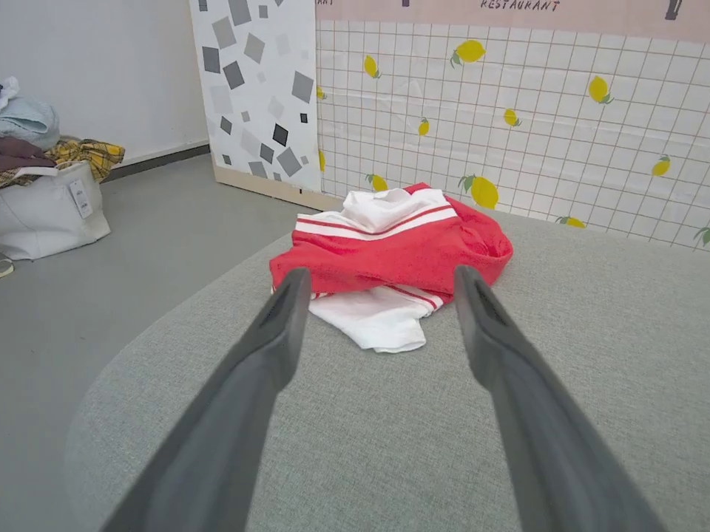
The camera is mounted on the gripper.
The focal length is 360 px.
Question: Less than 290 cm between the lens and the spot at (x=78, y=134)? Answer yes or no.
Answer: yes

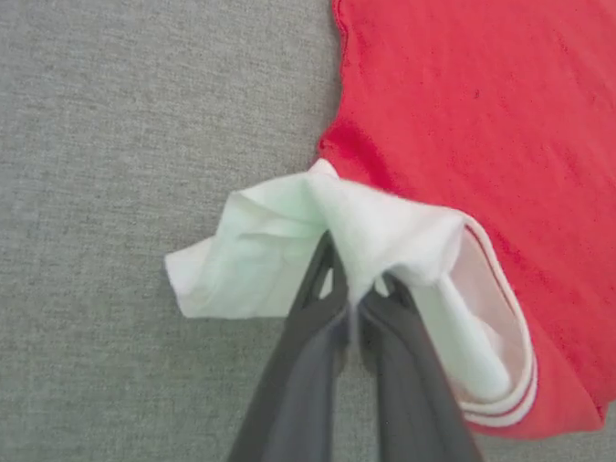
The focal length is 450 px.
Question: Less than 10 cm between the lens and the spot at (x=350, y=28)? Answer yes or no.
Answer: no

